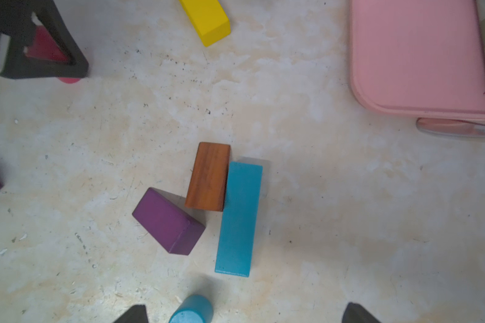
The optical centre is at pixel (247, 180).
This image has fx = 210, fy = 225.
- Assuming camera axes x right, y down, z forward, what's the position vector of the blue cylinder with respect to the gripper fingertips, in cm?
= [-4.2, 3.7, 5.7]
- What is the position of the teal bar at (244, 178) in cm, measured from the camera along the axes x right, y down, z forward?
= [-0.3, -1.1, 17.8]
